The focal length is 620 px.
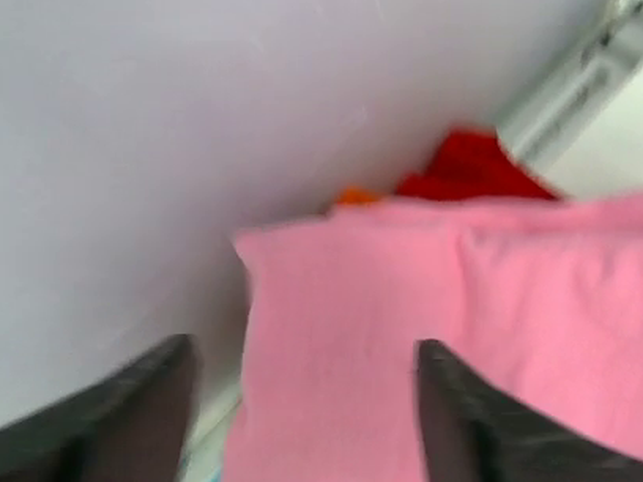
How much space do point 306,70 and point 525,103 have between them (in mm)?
224

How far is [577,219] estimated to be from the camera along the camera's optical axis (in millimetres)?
299

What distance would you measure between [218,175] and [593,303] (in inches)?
6.73

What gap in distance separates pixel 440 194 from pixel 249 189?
14.5cm

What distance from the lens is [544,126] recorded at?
39.1 cm

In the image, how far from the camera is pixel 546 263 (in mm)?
277

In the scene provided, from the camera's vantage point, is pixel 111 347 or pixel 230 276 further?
pixel 230 276

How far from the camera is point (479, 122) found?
1.301ft

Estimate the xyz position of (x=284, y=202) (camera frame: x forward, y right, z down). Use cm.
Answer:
(29.2, -1.7, -1.8)

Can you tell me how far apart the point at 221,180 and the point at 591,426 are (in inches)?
7.39

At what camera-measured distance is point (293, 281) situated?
27.3 centimetres

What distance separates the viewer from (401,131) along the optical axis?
329 mm

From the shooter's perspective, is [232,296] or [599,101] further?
[599,101]

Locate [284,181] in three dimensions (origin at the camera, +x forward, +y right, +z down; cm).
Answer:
(28.0, -1.6, -2.6)

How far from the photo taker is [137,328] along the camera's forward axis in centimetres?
27.3

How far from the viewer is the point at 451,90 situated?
33.9 centimetres

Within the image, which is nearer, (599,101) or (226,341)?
(226,341)

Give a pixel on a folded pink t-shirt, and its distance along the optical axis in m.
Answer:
(541, 325), 0.274 m
